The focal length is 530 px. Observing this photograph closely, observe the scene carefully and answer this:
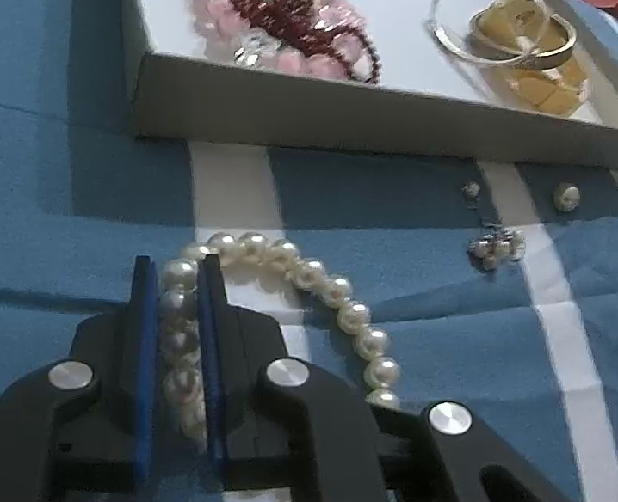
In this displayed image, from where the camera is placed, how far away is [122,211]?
14.3 cm

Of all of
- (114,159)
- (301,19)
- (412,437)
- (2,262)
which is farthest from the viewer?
(301,19)

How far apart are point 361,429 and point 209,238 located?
0.089 metres

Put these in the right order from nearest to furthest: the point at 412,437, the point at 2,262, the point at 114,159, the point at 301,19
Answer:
the point at 412,437 < the point at 2,262 < the point at 114,159 < the point at 301,19

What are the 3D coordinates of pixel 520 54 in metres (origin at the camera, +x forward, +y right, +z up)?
(0.265, 0.123, 0.100)

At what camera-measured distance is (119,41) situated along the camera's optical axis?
17.7 centimetres

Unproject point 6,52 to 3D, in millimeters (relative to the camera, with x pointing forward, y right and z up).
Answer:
(152, -104, 67)

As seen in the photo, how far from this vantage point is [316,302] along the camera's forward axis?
0.511 feet

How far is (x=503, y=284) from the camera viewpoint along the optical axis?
0.195 m

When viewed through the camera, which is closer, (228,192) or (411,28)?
(228,192)

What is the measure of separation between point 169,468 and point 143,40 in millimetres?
114

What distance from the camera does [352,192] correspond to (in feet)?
0.609

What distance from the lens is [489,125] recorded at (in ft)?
0.667

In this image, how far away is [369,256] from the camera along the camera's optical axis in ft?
0.570

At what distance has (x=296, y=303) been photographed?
153 mm

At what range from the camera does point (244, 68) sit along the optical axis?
14.3cm

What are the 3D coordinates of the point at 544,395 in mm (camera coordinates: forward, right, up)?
(176, 88, -56)

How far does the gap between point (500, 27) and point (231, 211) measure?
21.2 cm

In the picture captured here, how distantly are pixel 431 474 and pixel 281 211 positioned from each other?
11.1cm

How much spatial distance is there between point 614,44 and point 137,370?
0.581m

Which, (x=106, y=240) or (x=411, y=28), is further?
(x=411, y=28)

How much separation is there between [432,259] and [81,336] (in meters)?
0.129
